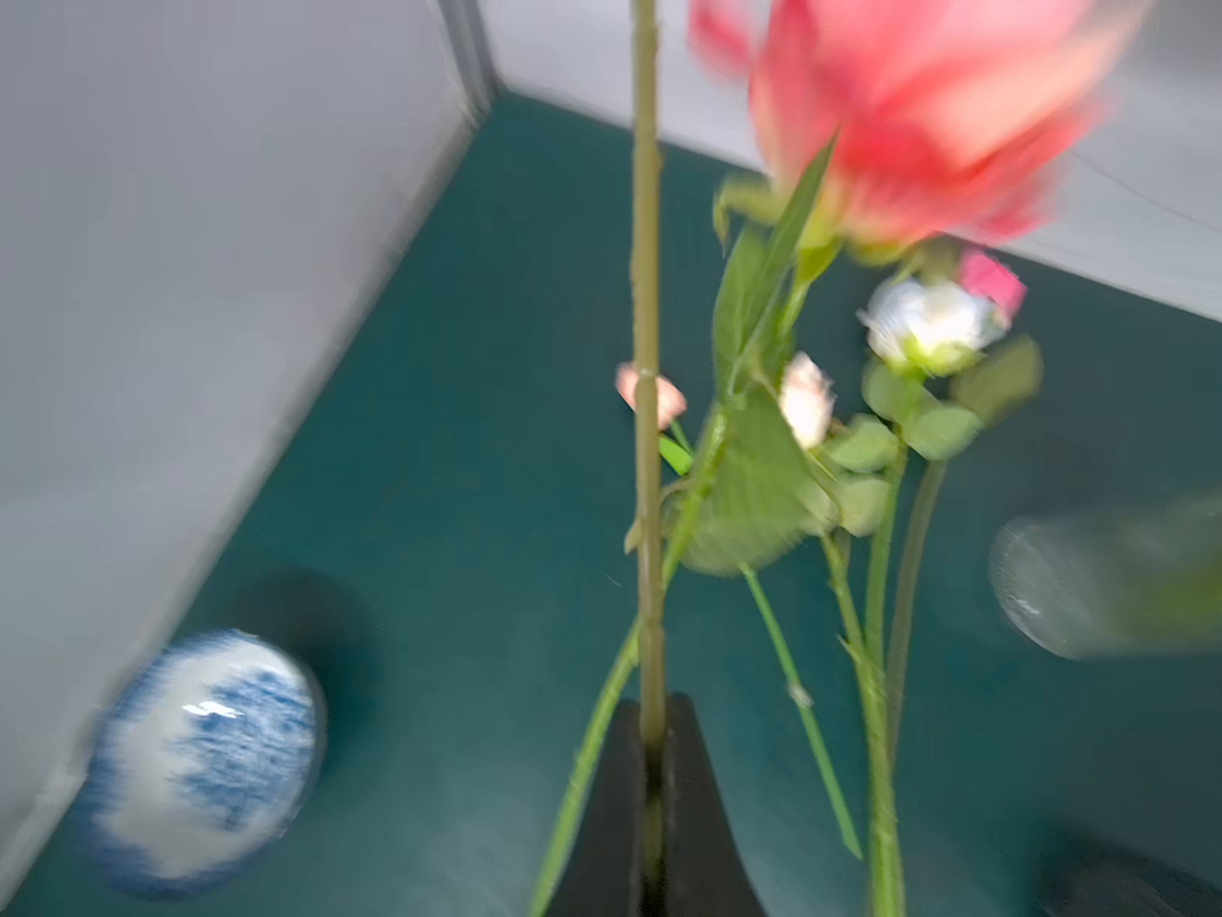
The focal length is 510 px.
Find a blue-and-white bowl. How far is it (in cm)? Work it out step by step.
Position in the image: (206, 756)
Opposite edges: (115, 703), (280, 834)
Apparent span = sqrt((280 - 115)^2 + (834 - 703)^2) = 211 px
Actual span ≈ 11.9 cm
Depth = focal length * actual span / apparent span = 510 * 11.9 / 211 = 28.8 cm
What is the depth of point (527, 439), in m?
0.388
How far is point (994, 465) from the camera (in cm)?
39.4
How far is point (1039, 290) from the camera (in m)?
0.447
